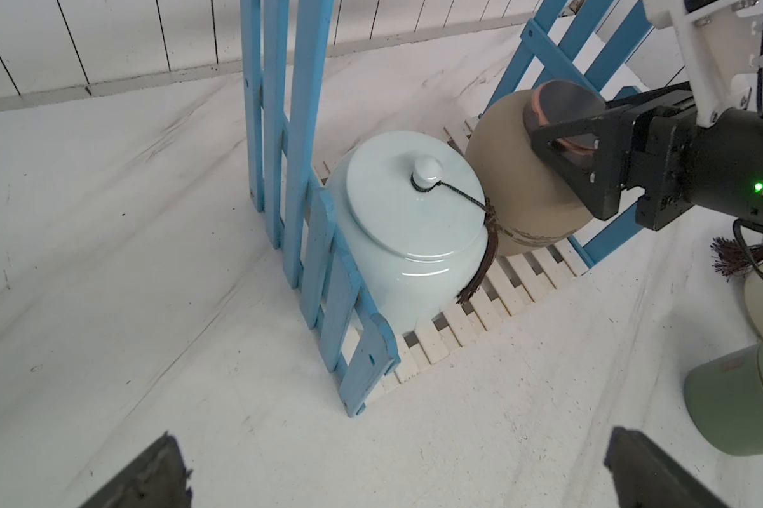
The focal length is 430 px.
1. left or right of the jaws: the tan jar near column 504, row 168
right
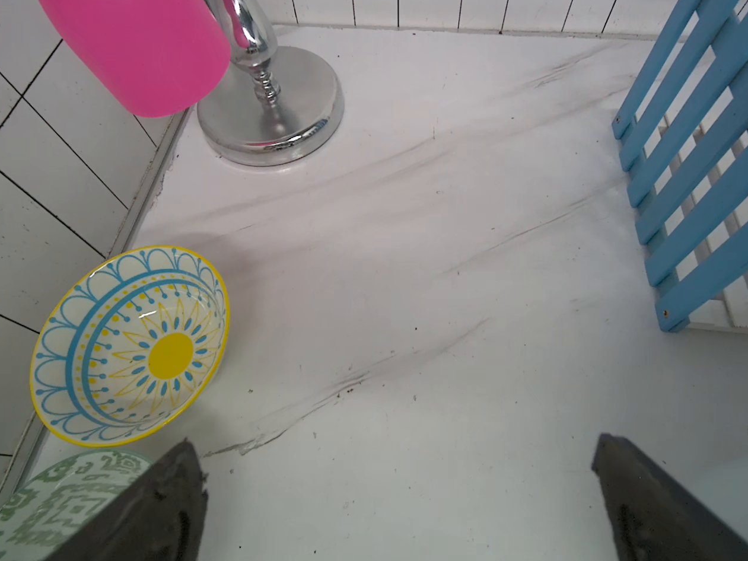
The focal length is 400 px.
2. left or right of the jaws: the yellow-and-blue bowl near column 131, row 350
left
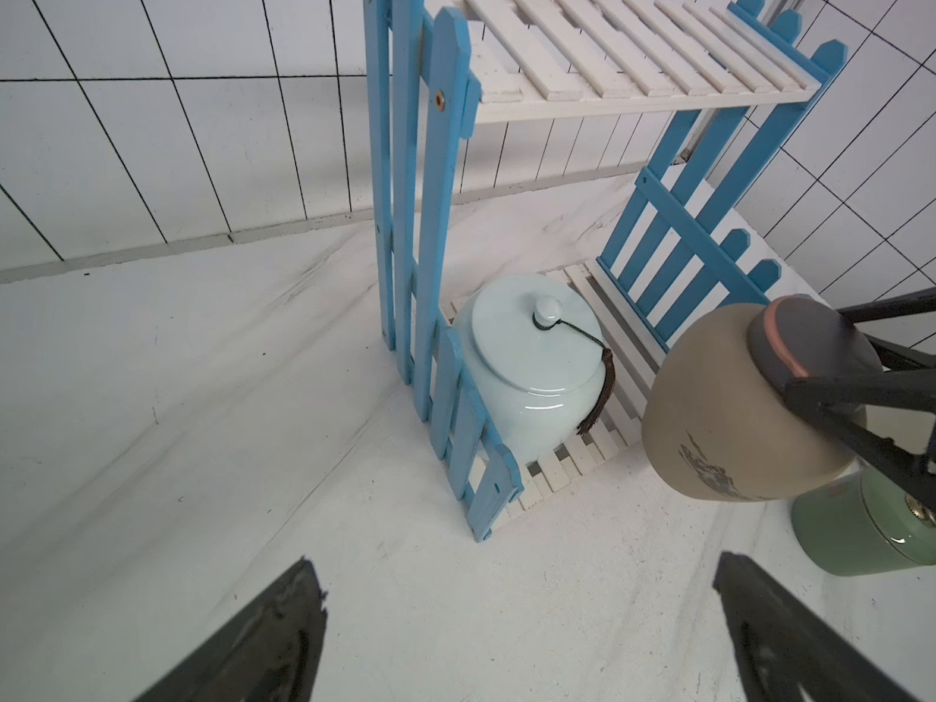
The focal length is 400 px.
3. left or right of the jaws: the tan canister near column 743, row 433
right
